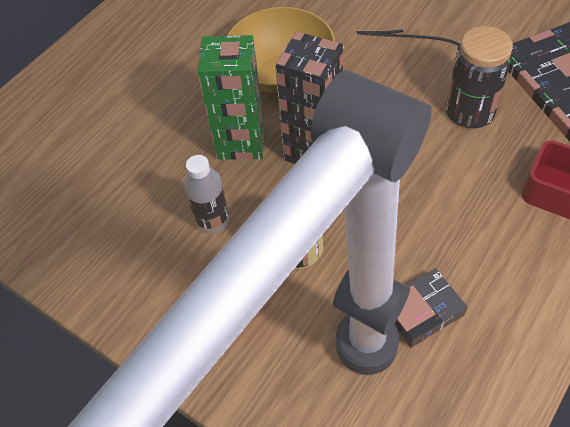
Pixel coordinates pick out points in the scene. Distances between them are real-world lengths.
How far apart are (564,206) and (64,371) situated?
49.51 inches

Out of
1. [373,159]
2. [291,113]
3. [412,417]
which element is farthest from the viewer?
[291,113]

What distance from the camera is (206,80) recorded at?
37.30 inches

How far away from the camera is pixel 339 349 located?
0.877m

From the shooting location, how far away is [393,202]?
1.867ft

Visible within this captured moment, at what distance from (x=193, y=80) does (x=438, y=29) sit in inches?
17.23

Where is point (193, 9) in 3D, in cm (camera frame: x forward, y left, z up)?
(129.3, 16.9, 37.8)

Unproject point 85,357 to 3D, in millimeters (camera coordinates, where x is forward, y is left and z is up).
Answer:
(1739, 498, -358)

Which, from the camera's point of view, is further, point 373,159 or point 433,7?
point 433,7

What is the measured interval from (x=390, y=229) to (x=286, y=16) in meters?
0.690

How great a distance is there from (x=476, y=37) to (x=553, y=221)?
286 mm

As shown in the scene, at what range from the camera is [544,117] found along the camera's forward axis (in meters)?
1.103

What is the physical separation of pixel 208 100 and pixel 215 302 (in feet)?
1.900

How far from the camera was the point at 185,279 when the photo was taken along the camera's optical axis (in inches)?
38.58

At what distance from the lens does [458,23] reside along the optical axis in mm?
1232

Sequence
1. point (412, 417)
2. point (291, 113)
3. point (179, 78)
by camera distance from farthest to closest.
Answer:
point (179, 78) > point (291, 113) > point (412, 417)

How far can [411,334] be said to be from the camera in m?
0.886

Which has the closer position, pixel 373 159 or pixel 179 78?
pixel 373 159

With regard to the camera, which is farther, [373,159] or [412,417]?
[412,417]

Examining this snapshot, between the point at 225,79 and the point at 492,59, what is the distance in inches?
14.68

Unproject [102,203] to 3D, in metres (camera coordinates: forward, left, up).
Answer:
(1.061, 0.277, 0.016)

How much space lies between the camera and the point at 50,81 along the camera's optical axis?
1211mm

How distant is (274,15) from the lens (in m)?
1.195
